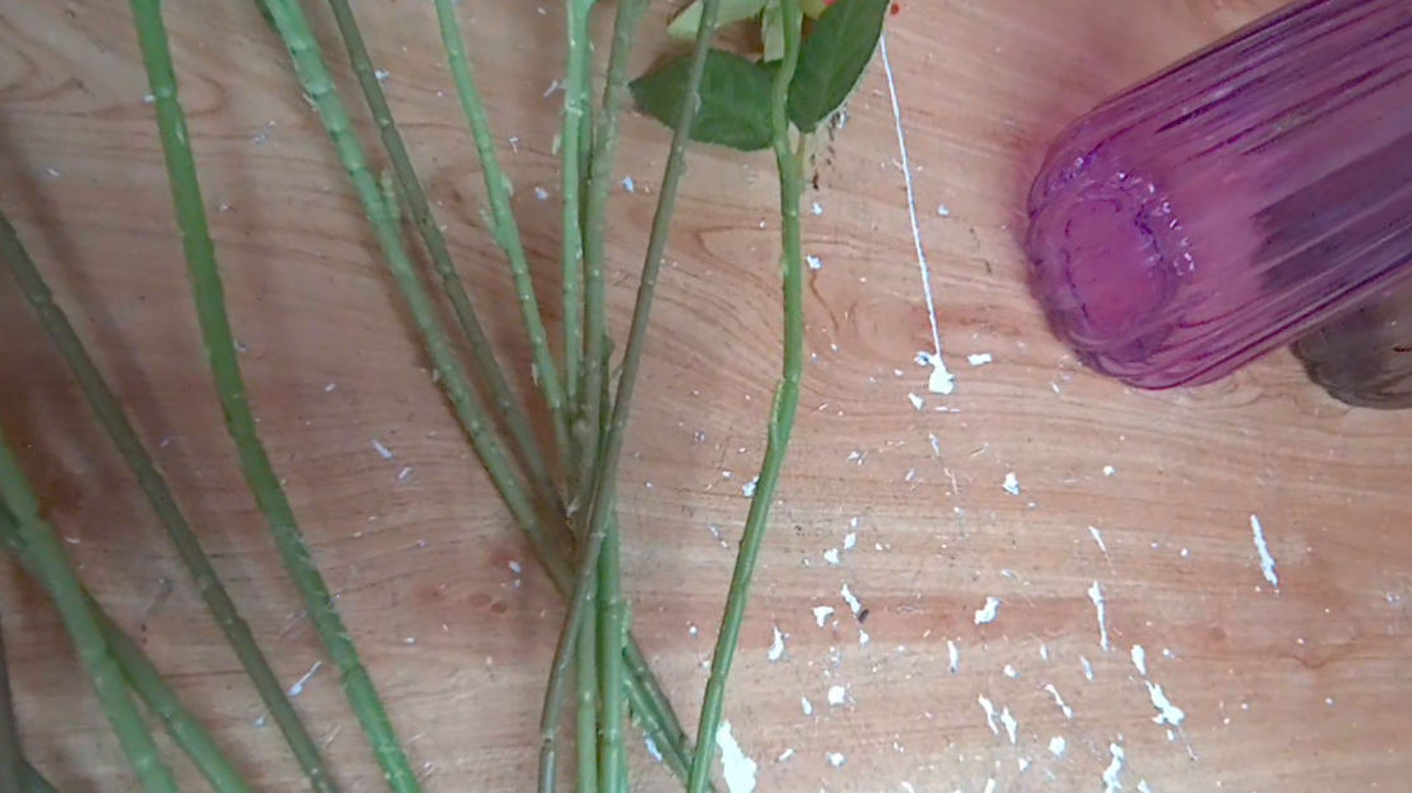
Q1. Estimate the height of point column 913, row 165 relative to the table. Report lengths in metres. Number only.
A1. 0.000

